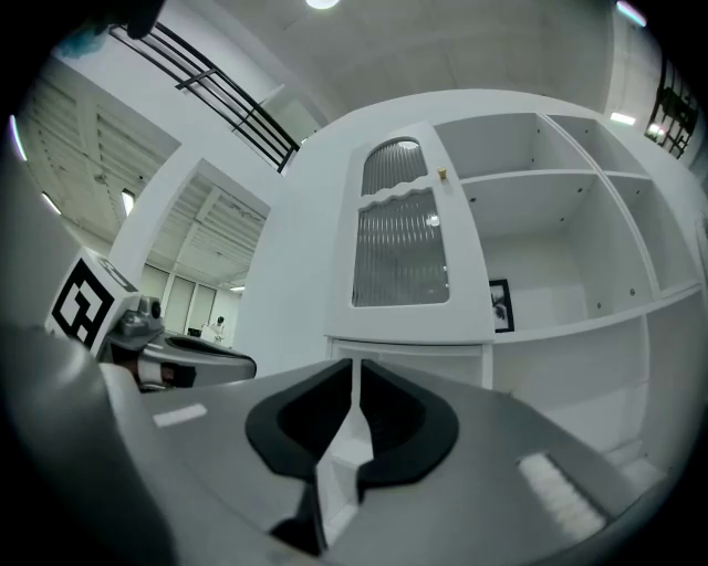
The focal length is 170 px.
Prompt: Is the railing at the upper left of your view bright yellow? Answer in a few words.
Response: No, that railing is black.

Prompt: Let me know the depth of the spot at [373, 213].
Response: 37.4 centimeters.

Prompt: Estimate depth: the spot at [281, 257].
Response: 101.4 centimeters.

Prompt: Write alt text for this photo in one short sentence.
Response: A robot gripper faces a white cabinet with a ribbed-glass door and several open shelves.

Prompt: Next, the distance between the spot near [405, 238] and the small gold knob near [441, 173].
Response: 16.4 centimeters.

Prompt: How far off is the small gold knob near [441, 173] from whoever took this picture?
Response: 28.8 centimeters.

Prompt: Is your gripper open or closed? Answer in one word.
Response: Open

